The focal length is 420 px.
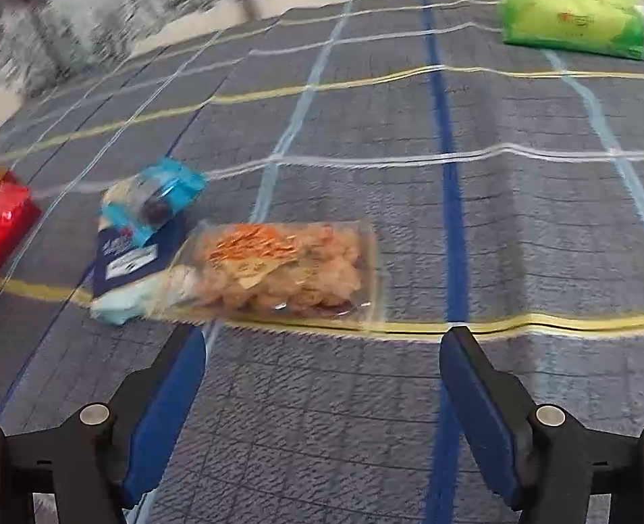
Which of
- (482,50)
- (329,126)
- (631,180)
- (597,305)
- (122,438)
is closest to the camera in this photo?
(122,438)

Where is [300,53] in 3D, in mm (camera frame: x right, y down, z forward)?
(-22, -213, 390)

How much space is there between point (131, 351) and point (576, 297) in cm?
20.1

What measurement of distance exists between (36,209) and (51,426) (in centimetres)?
23.0

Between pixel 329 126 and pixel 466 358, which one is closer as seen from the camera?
pixel 466 358

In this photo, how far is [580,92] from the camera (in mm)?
234

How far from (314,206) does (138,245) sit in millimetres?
98

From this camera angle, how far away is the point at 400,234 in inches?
7.57

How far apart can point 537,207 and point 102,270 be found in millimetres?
227

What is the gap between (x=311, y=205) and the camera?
0.728 ft

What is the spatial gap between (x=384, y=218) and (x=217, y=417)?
0.121m

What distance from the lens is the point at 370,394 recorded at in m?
0.145

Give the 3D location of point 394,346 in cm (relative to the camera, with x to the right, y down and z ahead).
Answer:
(2.8, 3.3, 15.6)

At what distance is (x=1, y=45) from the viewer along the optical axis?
2.316ft

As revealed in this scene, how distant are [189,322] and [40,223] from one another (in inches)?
8.53

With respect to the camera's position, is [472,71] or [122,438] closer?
[122,438]

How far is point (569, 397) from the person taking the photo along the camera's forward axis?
0.121 m

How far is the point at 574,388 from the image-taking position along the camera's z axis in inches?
4.82

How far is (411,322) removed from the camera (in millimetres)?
160

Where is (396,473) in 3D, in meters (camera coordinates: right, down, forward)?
(0.024, 0.070, 0.124)

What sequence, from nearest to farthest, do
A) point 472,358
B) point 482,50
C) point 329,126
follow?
point 472,358 < point 329,126 < point 482,50

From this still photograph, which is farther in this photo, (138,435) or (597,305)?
(597,305)

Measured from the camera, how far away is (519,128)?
0.733ft
